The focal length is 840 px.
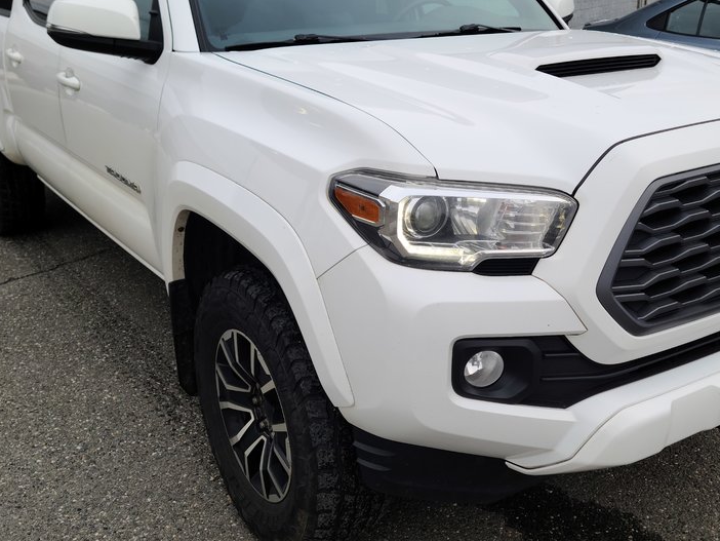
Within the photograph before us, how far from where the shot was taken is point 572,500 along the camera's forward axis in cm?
255

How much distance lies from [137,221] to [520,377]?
5.65ft

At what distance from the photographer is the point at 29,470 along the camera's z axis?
2855mm

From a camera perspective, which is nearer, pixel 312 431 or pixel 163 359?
pixel 312 431

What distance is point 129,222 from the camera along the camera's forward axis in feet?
10.1

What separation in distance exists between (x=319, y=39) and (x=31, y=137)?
6.58 ft

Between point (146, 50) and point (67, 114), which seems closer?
point (146, 50)

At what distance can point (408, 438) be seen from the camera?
5.98 ft

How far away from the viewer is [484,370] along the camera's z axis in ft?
5.79

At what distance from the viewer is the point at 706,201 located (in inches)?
70.6

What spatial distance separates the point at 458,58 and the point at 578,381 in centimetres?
108

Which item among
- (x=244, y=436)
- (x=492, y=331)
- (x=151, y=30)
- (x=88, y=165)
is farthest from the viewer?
(x=88, y=165)

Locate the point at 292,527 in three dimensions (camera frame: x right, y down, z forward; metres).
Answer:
(-0.17, 0.66, 2.19)

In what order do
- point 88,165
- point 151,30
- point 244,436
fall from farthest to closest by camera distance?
point 88,165, point 151,30, point 244,436

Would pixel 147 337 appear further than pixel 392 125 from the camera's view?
Yes

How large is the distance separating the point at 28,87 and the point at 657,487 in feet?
10.7

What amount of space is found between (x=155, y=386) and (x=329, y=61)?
1.62m

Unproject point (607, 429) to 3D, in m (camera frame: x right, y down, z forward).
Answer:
(0.52, 0.33, 1.74)

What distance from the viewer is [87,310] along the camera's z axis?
164 inches

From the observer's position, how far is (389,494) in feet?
6.48

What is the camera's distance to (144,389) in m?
3.38

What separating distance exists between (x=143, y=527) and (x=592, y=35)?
226cm

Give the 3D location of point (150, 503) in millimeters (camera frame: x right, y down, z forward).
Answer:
(-640, 714, 2656)
